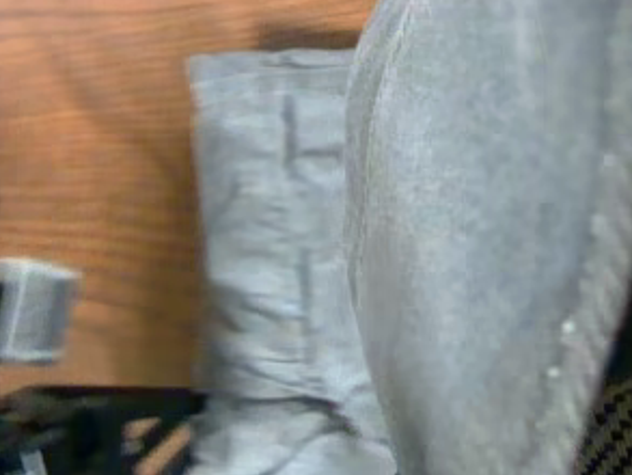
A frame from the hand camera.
point column 292, row 5/point column 130, row 404 closer to camera	point column 130, row 404
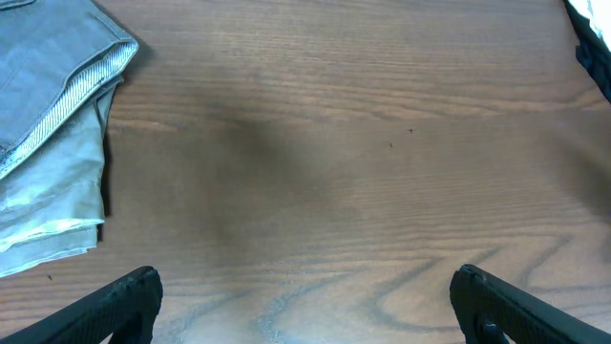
point column 39, row 208/point column 107, row 157 closer to camera	point column 39, row 208
